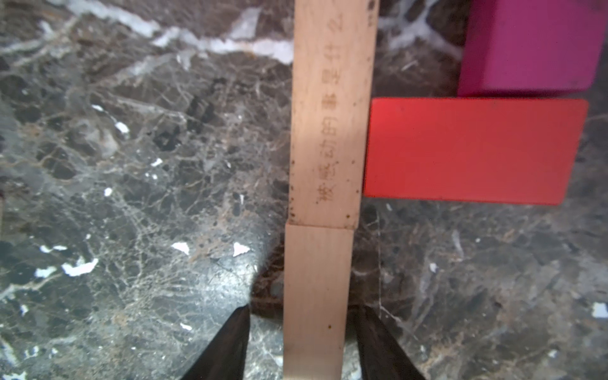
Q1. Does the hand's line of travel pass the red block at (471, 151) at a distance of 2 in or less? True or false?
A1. false

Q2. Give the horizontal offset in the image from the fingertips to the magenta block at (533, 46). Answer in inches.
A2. 2.5 right

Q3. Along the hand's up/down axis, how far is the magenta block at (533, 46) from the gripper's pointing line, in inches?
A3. 3.8 up

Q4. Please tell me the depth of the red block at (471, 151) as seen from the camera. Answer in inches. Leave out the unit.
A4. 2.6

